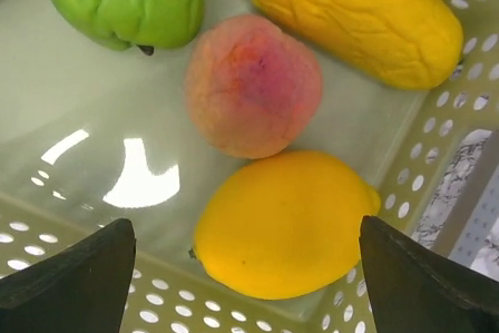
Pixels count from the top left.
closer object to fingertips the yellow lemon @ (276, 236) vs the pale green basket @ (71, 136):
yellow lemon
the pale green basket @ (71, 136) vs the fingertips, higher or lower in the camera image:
higher
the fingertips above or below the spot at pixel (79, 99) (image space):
below
